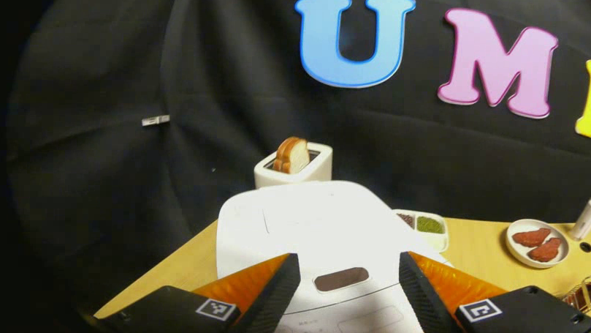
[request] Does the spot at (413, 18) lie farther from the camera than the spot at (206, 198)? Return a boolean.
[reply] False
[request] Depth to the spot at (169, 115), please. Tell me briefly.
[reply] Depth: 30.1 inches.
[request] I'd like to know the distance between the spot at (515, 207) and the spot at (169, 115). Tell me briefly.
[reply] Approximately 48.9 inches.
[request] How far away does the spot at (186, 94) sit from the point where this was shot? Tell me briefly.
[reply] Around 29.0 inches.
